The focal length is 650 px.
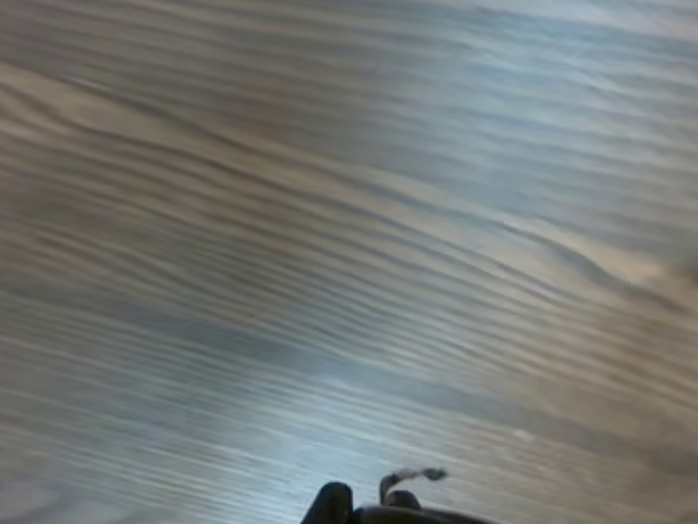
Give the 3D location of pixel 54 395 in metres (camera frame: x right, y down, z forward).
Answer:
(-0.114, 0.052, 0.253)

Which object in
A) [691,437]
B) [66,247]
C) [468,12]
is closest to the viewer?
[468,12]

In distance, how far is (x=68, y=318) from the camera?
0.245m

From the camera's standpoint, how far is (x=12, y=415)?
0.840 ft

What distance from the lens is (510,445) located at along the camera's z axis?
259mm

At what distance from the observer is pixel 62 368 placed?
9.85 inches

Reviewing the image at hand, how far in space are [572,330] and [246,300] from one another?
0.410ft

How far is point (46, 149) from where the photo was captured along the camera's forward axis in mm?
228

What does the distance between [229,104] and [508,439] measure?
0.168 meters

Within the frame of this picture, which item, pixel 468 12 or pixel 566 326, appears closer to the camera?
pixel 468 12

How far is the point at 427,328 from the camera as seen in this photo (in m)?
0.245

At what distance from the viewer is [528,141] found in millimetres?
226

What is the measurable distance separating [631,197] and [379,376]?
115 mm

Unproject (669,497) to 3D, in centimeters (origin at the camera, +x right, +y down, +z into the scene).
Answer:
(13.8, 10.1, 26.6)

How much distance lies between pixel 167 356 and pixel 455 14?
16.1cm

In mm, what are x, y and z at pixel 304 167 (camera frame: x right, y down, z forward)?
(-15, -33, 229)

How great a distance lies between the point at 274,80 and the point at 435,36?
0.056 meters

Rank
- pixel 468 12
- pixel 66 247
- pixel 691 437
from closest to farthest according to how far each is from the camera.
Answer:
pixel 468 12 < pixel 66 247 < pixel 691 437

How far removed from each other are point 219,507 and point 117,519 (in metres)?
0.043

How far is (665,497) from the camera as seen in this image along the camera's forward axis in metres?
0.266

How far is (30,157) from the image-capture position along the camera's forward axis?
229 mm

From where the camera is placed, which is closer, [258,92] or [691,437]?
[258,92]
